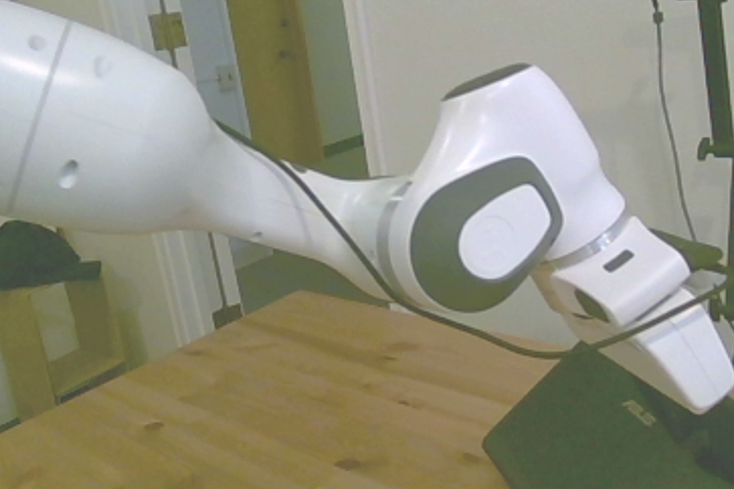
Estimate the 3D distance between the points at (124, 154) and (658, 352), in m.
0.34
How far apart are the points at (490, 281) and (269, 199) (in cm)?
16.7
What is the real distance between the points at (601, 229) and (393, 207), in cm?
14.3
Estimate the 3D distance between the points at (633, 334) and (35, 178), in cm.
36.0
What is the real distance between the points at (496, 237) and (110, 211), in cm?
22.2
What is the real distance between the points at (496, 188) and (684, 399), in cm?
18.5
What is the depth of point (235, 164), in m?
0.53
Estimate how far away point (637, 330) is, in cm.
51.1
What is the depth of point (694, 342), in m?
0.51
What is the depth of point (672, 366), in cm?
50.5
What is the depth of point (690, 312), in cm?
51.0
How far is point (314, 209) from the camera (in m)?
0.57
